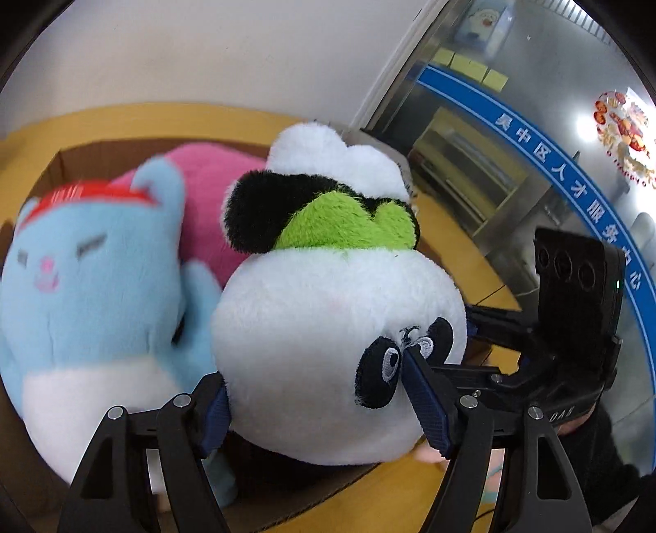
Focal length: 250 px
(1) Find the depth of point (407, 316). In centimetres, please.
Solution: About 11.5 cm from the camera.
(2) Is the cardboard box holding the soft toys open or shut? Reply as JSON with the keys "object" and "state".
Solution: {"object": "cardboard box", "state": "open"}
(3) When you look at this photo, can you tell me which of the two, the panda plush at (328, 336) or the point at (455, 230), is positioned farther away from the camera that took it?
Solution: The point at (455, 230) lies farther out.
(4) What's the depth to point (180, 417) in centimetres?
Solution: Point (180, 417) sits about 6.7 cm away.
(5) For this image, is point (342, 76) less than 31 cm away from the camera? Reply YES or NO.
Solution: NO
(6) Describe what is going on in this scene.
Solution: A black two-jawed gripper is positioned around a panda plush, with a light blue plush and something pink beside it in a cardboard box. The box sits on a yellow wood-coloured surface next to a pale wall. Behind it are a glass panel with a blue band of white lettering and another black device at the right.
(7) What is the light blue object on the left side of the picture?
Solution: It is a light blue plush toy with a white belly and a red headband.
